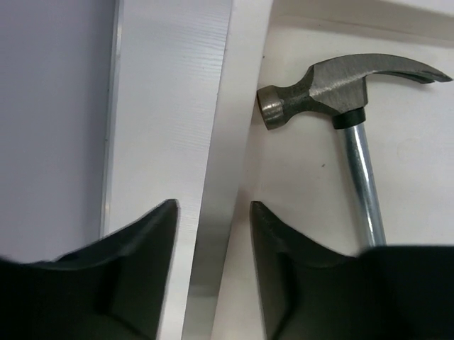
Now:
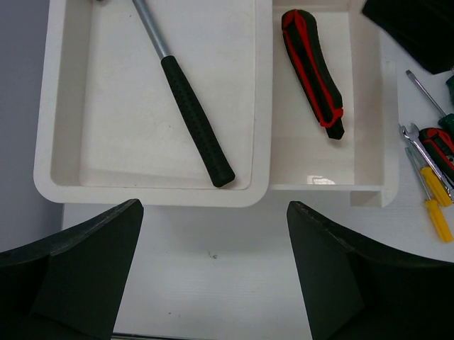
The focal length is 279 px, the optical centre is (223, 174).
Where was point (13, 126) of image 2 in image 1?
[46, 156]
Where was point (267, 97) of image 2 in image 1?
out of view
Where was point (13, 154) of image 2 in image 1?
[50, 190]
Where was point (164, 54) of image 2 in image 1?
hidden
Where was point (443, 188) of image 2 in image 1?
out of view
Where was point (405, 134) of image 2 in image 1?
out of view
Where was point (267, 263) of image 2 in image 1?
hidden
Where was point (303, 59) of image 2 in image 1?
out of view
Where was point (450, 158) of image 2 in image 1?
out of view
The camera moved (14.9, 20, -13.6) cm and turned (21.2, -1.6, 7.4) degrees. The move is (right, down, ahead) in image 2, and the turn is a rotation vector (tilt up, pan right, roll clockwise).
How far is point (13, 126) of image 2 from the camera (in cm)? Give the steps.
Same point in image 1: (46, 156)
Lens distortion: small
Without the rotation = (46, 156) rotated by (-21.2, 1.6, -7.4) degrees = (52, 285)
Disparity in y = 285 - 126 = 159 px
Pixels from centre = 285 - 174 = 111 px
Depth = (focal length * move down - pixels from centre * move ahead) / disparity = (279 * 20 - 111 * (-13.6)) / 159 = (5580 - (-1509.6)) / 159 = 7089.6 / 159 = 44.6 cm
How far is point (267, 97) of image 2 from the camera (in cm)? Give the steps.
Same point in image 1: out of view, so can't triangulate
Depth by eye ≈ 24.5 cm
